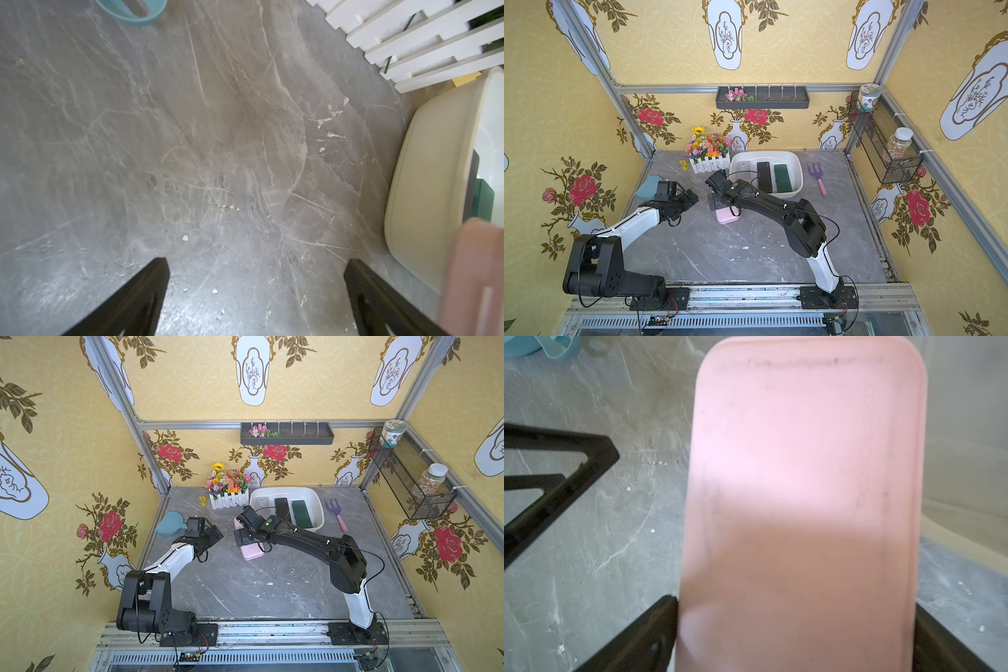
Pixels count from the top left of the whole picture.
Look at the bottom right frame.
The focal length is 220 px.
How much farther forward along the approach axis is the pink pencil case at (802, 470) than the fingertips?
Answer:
12 mm from the fingertips.
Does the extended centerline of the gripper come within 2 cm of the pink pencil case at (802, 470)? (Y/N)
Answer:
N
